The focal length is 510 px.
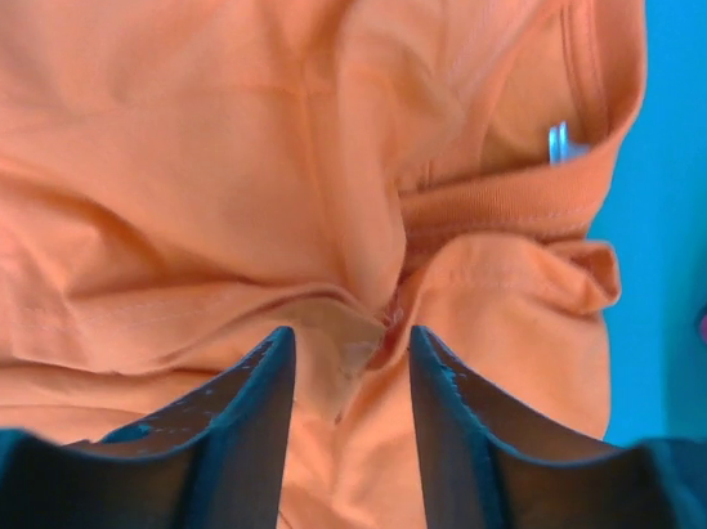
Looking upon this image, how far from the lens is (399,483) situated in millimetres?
190

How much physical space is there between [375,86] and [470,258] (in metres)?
0.068

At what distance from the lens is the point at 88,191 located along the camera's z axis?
0.579 feet

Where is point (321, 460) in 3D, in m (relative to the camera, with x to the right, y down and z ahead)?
(-0.013, 0.076, 0.196)

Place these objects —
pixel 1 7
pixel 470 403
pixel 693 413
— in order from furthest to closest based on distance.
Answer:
pixel 693 413, pixel 1 7, pixel 470 403

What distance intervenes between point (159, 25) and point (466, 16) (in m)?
0.105

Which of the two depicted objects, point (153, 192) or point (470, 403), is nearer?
point (470, 403)

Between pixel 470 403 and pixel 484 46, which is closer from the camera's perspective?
pixel 470 403

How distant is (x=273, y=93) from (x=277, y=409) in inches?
4.70

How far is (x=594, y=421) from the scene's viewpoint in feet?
0.648

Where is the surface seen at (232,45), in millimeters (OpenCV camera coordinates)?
(-42, -76, 176)

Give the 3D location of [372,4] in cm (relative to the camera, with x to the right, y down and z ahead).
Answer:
(0.6, -8.3, 16.1)

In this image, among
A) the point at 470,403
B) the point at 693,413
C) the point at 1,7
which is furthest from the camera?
the point at 693,413

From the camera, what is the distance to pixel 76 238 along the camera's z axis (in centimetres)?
17.8

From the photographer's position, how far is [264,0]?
0.549 feet

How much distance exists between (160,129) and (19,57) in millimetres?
51

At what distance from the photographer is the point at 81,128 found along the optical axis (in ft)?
0.567

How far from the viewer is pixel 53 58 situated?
0.571 feet

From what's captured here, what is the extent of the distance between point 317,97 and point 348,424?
122mm

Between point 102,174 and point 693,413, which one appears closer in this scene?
point 102,174

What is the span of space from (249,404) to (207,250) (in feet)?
0.352

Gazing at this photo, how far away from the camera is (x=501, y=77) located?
191mm

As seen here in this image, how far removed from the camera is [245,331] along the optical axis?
0.183 meters
